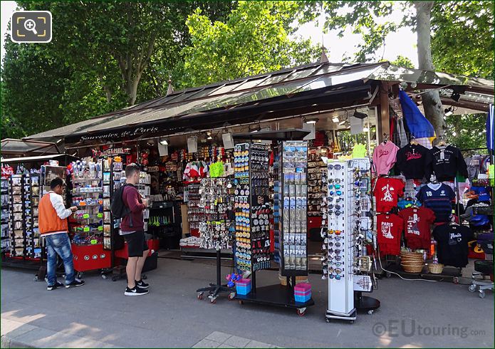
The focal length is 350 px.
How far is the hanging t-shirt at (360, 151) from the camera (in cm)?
469.1
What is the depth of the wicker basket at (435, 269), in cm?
551.2
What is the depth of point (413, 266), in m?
5.629
